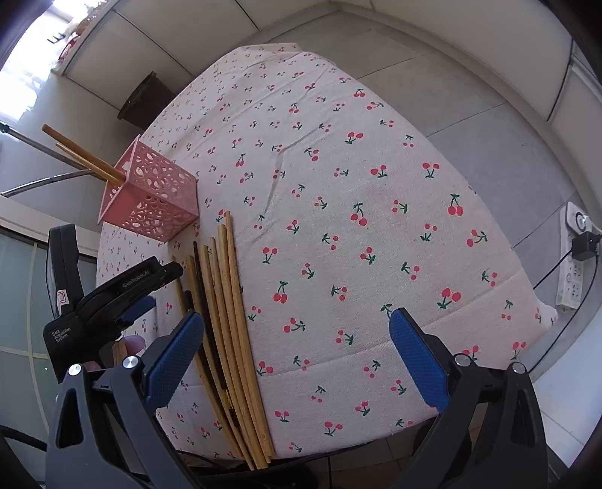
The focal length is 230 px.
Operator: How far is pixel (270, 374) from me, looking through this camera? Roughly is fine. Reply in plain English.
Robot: 0.17 m from the camera.
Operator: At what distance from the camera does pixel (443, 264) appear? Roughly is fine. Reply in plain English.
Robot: It's about 0.14 m away.
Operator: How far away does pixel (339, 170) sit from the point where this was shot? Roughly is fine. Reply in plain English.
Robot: Looks like 0.19 m.
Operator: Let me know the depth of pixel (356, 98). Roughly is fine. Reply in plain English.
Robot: Somewhere near 0.20 m.
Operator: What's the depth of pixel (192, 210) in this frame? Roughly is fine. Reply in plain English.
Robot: About 0.24 m from the camera.
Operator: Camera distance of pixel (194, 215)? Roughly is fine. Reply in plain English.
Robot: Close to 0.24 m.
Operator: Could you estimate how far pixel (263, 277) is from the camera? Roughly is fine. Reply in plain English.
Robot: Roughly 0.19 m.
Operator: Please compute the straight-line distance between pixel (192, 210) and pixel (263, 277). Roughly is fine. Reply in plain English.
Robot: They're about 0.12 m apart.
